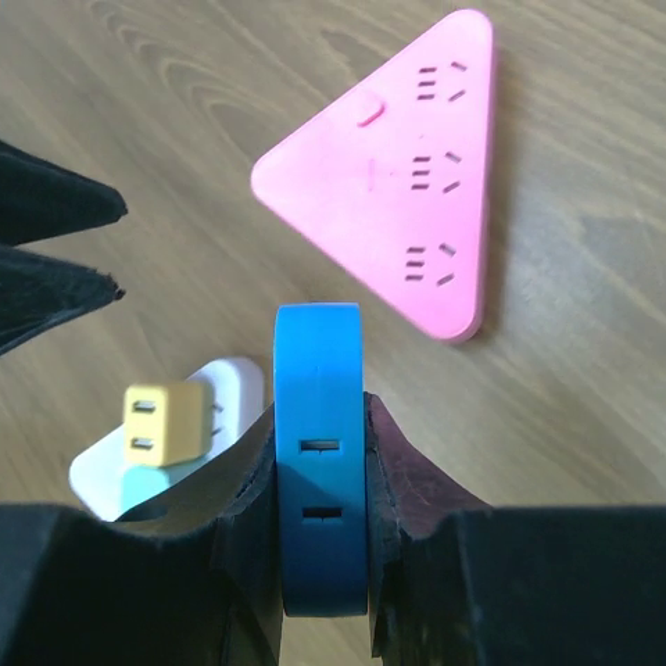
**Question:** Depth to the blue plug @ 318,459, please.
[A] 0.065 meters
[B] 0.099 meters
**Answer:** B

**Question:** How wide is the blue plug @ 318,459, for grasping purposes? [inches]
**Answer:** 0.6 inches.

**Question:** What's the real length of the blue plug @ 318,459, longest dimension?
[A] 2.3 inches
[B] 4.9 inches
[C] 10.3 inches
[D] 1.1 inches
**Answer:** A

